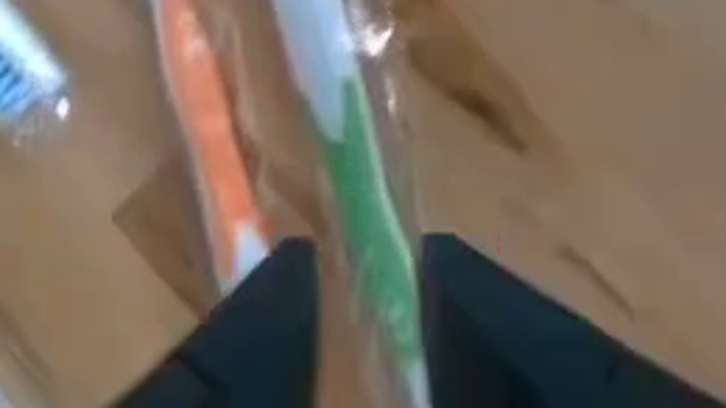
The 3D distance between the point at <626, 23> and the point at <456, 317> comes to 9.7 cm.
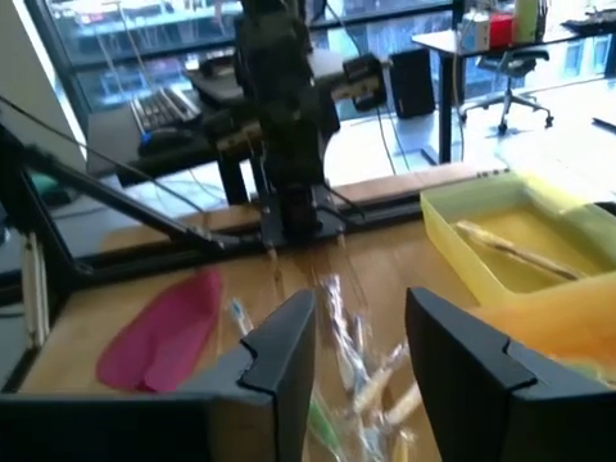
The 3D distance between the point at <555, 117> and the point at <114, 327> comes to 361.3 cm.
